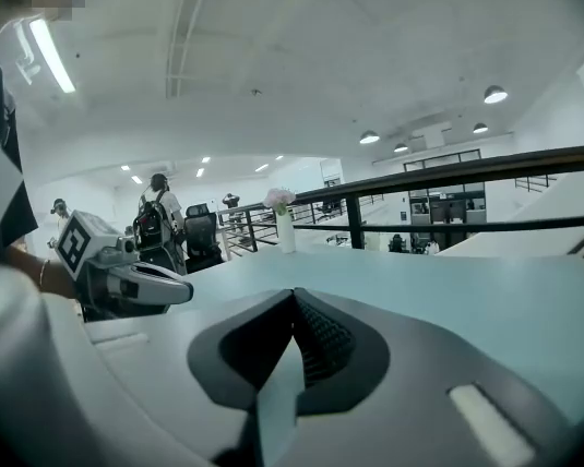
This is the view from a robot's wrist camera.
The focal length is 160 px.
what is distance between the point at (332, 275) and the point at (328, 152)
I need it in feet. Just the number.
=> 16.0
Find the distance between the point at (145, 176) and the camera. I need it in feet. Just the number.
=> 13.8
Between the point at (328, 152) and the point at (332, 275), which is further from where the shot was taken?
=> point at (328, 152)
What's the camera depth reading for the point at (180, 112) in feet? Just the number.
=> 7.9
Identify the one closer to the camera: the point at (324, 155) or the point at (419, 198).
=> point at (324, 155)
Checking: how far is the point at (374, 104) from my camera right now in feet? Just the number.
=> 11.4
